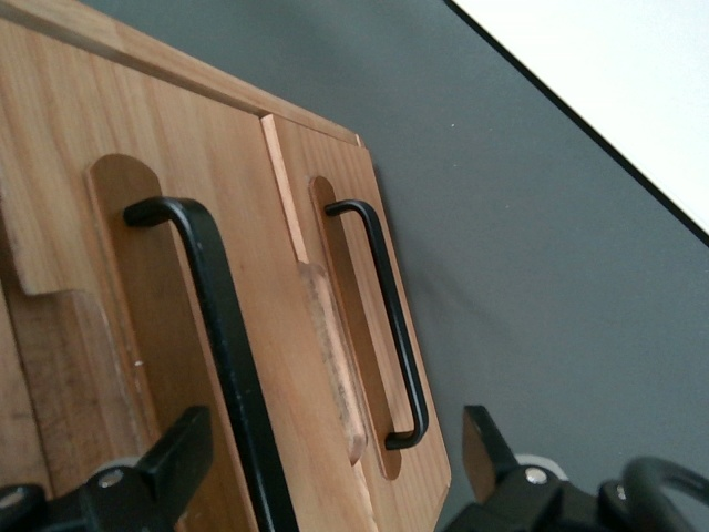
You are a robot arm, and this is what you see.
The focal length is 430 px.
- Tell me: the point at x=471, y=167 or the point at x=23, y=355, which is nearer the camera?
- The point at x=23, y=355
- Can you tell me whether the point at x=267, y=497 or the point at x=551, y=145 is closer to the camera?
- The point at x=267, y=497
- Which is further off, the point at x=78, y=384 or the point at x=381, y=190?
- The point at x=381, y=190
